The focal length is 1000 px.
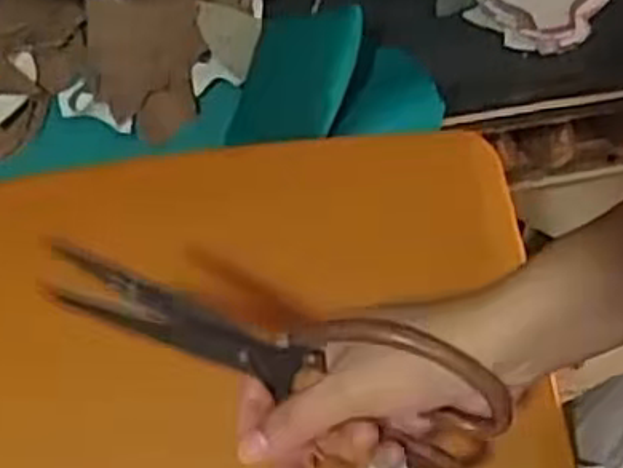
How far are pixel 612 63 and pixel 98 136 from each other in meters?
0.396

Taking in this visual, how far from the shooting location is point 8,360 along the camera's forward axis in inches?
35.30

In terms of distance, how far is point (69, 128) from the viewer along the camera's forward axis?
798 millimetres

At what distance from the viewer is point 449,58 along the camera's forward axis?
2.536ft

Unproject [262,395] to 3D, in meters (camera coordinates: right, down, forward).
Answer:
(-0.021, 0.070, 0.433)

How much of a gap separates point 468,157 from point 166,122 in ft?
0.899

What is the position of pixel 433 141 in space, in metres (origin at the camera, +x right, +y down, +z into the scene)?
(0.079, -0.059, 0.647)

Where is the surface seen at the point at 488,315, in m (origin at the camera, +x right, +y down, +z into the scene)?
(0.069, 0.032, 0.386)

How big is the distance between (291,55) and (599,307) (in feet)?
1.458

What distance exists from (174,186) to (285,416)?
0.941ft

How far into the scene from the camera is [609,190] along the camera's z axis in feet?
4.089

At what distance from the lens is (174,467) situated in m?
0.944

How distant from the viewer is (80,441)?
0.929 metres

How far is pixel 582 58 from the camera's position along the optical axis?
0.767 meters

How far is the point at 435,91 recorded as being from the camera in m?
0.770

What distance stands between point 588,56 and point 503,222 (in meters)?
0.207

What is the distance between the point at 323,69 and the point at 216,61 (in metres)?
0.083

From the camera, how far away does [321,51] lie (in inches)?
30.78
